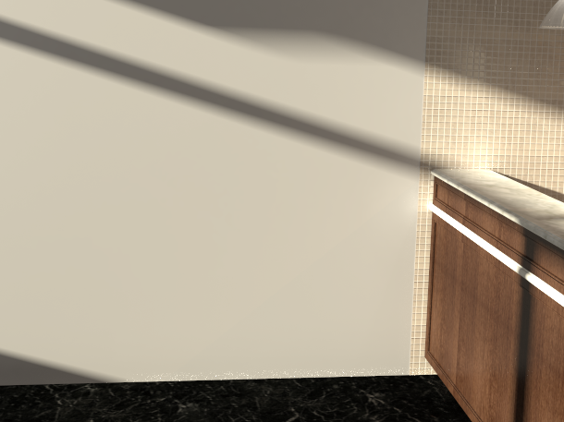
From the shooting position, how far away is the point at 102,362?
13.7ft

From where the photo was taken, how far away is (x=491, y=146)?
13.7ft

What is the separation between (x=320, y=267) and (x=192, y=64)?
121cm

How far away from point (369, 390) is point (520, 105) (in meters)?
1.63

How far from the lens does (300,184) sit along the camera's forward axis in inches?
161

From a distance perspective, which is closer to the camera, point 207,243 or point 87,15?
point 87,15

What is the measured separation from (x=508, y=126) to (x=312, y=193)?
107cm

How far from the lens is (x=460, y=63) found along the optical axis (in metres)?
4.05

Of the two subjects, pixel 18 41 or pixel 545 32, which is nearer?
pixel 18 41

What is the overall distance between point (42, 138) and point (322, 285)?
1555 mm

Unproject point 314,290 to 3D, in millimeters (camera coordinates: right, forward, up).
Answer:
(168, 4216, -399)

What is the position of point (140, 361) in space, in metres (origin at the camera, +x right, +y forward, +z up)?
(-0.70, 4.19, -0.74)

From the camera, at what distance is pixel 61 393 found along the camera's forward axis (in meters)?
4.06

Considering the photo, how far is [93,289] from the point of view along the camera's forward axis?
4.09 meters

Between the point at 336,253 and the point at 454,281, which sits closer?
the point at 454,281

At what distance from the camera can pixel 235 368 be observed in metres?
4.26

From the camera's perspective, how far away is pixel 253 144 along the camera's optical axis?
4.02 meters

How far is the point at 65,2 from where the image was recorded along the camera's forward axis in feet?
12.4

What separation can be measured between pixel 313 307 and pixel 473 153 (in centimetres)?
113

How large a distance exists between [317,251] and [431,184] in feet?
2.21

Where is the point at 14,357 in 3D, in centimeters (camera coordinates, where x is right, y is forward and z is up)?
(-129, 411, -70)
